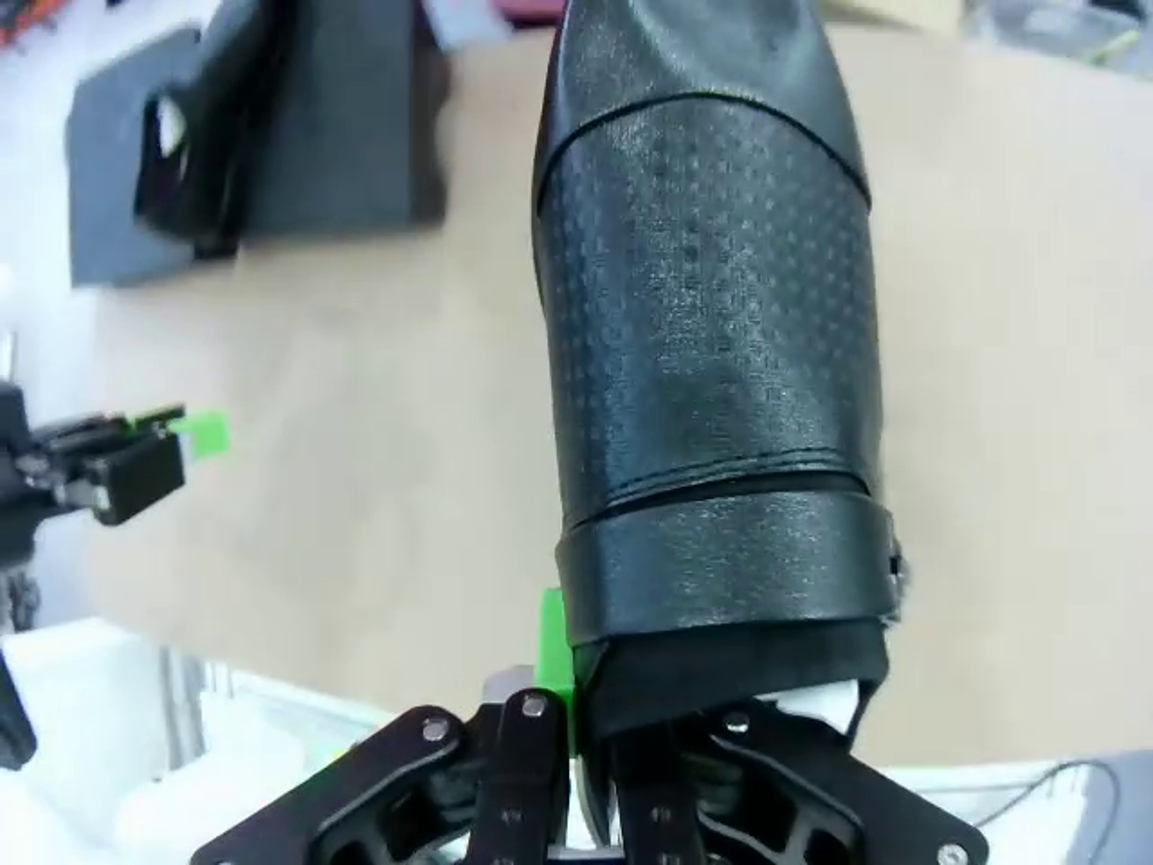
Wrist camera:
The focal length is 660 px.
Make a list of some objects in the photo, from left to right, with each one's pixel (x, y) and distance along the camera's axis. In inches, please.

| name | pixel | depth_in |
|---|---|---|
| dark gray foam block | [103, 130] | 19.5 |
| black plastic part | [195, 193] | 16.6 |
| dark gray foam block | [348, 146] | 17.7 |
| black plastic part | [701, 240] | 4.2 |

